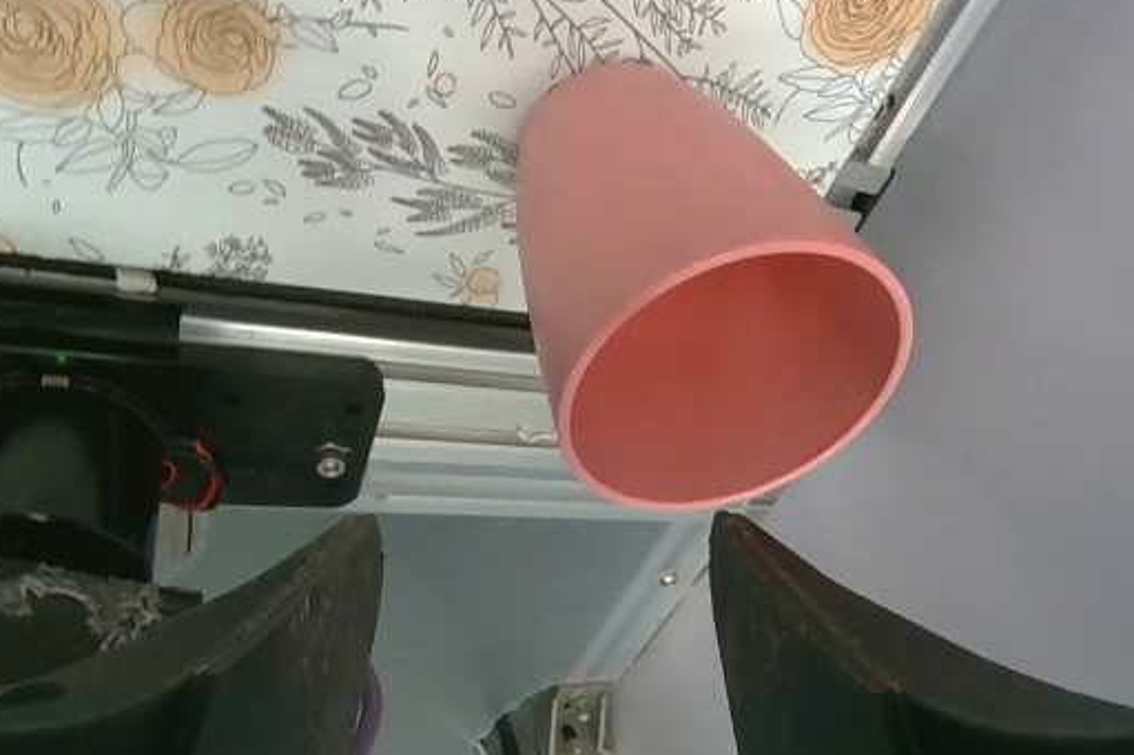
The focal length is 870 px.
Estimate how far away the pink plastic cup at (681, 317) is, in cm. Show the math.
Actual span ≈ 10.7 cm
Edges: (521, 157), (823, 459)
Span in pixels = √((823 − 521)² + (459 − 157)²) = 427 px
Distance from the camera = focal length × actual span / span in pixels = 870 × 10.7 / 427 = 21.8 cm
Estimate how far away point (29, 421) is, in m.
0.241
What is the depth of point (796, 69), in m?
0.252
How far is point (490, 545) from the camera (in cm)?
39.1
